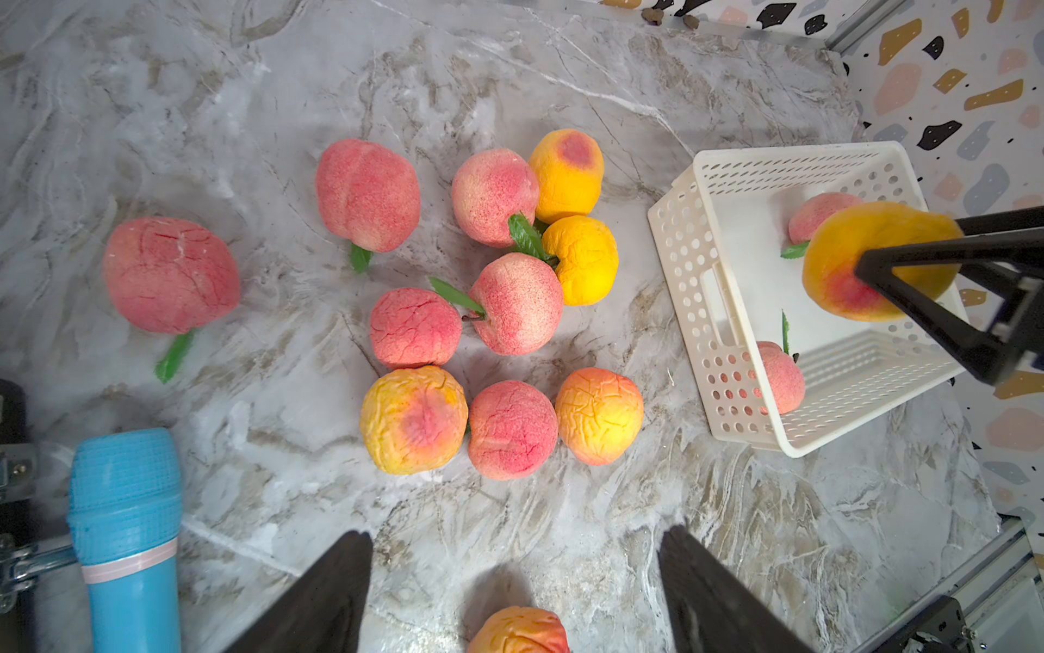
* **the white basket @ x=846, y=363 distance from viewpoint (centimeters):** 46
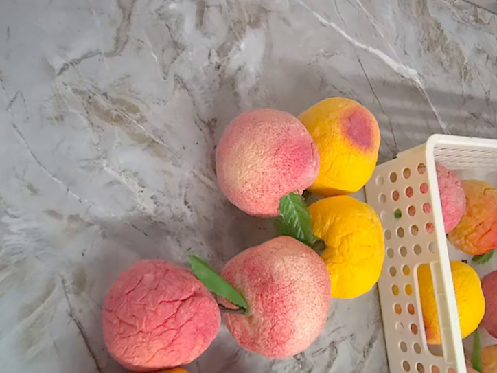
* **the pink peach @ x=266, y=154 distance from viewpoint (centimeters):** 29
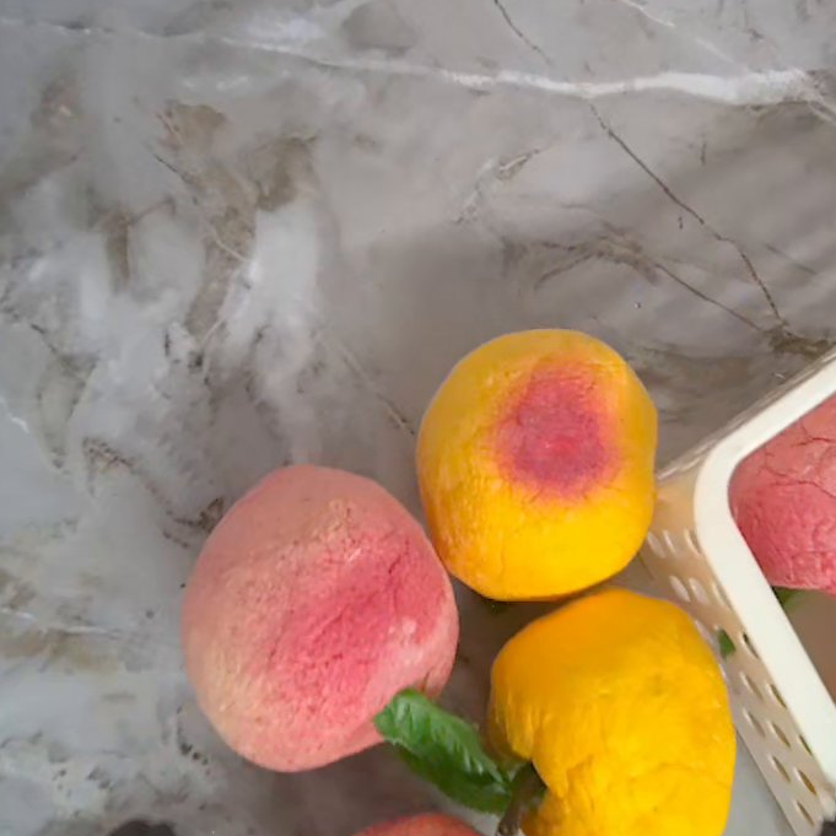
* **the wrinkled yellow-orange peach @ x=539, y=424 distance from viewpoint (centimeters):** 21
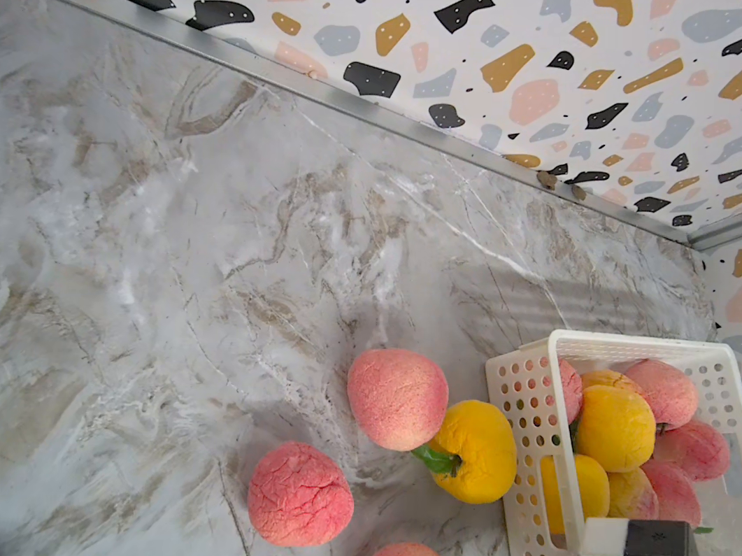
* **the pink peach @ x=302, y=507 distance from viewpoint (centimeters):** 27
